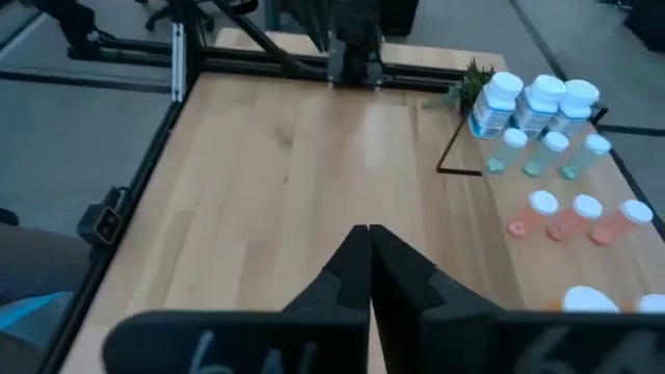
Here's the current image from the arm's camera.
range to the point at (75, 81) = 89 inches.
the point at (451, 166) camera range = 26 inches.
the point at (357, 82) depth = 30 inches.
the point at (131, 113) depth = 82 inches.
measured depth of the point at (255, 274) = 20 inches.
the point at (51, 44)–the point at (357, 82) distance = 112 inches.
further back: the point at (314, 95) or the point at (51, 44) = The point at (51, 44).
